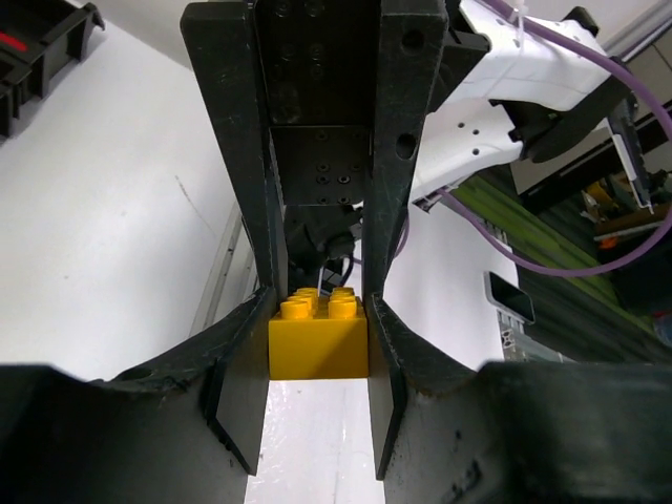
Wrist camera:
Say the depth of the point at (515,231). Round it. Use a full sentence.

The scene depth at the point at (515,231) is 119 in.

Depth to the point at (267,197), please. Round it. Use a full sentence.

Along the camera's viewing axis, the point at (267,197) is 6 in out.

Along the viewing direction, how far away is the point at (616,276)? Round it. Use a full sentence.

The distance between the lens and the point at (616,276) is 147 in.

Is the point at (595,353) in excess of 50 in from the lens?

Yes

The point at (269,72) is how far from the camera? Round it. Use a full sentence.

From the viewpoint of this photo, the point at (269,72) is 6 in away.

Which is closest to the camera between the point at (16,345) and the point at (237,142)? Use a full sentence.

The nearer to the camera, of the point at (16,345) and the point at (237,142), is the point at (237,142).

